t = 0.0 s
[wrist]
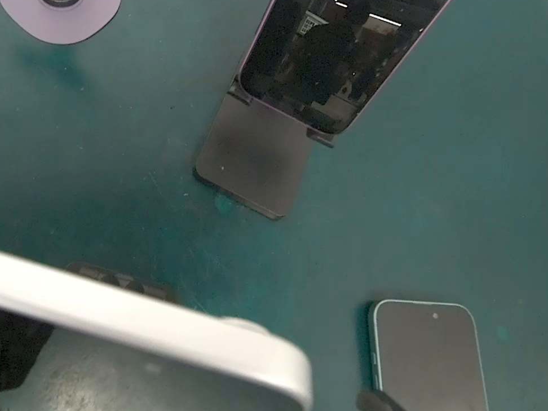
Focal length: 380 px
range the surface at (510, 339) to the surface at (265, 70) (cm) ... 24.2
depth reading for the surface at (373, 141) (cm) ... 31.6
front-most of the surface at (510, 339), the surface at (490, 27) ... surface at (510, 339)
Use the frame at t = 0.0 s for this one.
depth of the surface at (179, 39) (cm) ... 27.6
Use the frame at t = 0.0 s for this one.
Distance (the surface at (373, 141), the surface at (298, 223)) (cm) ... 9.1
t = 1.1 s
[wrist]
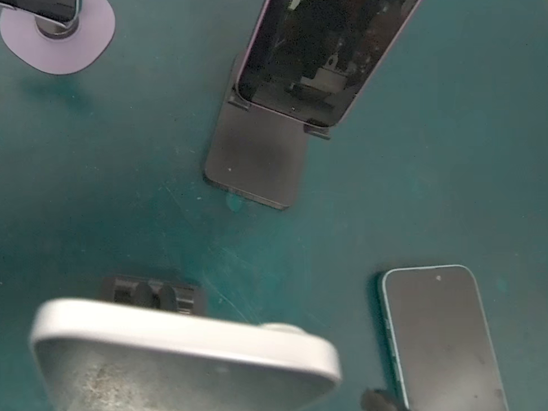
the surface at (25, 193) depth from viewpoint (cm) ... 22.5
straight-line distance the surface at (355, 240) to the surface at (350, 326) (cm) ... 5.8
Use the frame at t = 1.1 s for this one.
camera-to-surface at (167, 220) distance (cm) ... 25.7
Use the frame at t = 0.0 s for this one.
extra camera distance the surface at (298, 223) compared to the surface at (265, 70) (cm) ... 5.3
